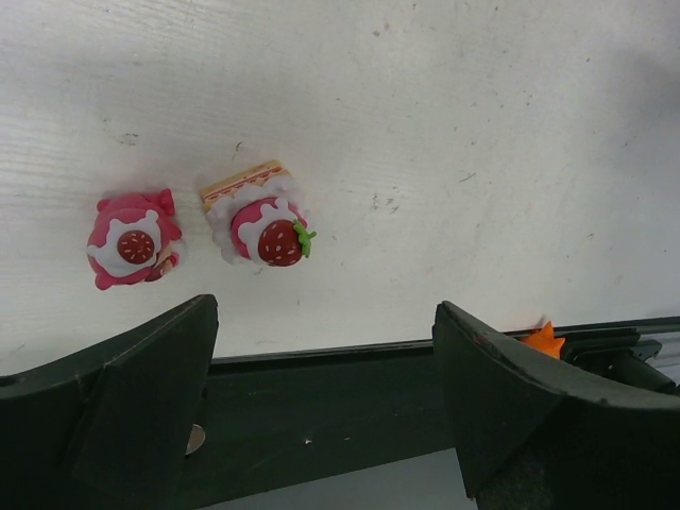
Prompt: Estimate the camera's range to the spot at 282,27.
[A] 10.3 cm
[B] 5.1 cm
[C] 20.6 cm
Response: [C] 20.6 cm

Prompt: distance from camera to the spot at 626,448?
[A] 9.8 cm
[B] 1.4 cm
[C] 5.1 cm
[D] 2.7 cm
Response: [C] 5.1 cm

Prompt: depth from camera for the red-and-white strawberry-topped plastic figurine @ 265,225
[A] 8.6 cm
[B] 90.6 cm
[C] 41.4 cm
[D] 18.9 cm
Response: [D] 18.9 cm

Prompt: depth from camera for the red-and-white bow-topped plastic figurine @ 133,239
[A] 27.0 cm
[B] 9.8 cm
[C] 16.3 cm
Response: [C] 16.3 cm

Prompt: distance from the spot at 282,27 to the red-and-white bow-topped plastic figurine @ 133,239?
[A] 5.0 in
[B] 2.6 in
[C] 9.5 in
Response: [A] 5.0 in

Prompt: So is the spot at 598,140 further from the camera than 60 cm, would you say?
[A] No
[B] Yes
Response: [A] No

